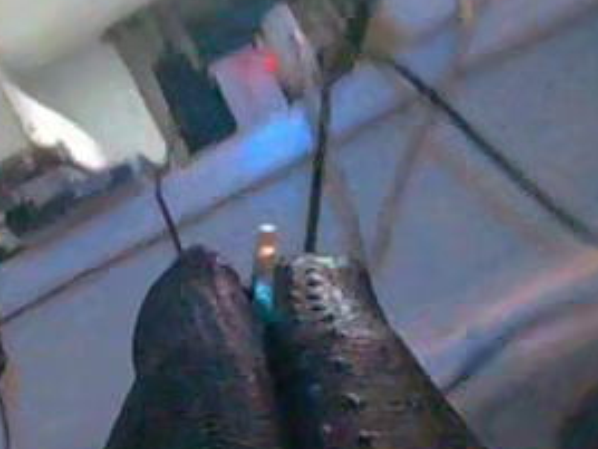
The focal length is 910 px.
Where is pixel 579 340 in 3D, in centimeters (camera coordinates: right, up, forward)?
(17.9, -7.6, 61.2)

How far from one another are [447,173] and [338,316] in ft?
1.862

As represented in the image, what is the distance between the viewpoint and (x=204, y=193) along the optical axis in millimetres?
615

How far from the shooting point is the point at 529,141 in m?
0.632

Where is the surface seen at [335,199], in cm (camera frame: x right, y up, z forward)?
(2.3, 1.6, 63.0)

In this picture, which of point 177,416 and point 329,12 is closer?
point 177,416

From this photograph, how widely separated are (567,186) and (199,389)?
59.9 centimetres

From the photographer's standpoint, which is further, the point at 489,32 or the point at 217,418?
the point at 489,32

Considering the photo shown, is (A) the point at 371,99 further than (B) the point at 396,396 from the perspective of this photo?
Yes

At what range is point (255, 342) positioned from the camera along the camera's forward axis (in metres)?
0.078

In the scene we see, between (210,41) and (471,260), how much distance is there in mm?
249

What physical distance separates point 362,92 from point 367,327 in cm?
54.7

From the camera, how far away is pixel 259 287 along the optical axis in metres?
0.091

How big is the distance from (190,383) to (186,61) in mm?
636

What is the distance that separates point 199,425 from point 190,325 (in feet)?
0.042

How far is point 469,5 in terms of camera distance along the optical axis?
1.964 ft

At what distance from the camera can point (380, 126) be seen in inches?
24.79

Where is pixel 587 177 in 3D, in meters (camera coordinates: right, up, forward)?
(0.192, 0.031, 0.637)

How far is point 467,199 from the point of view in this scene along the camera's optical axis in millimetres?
641

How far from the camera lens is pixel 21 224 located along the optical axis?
1.910 feet

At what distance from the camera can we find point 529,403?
550 mm
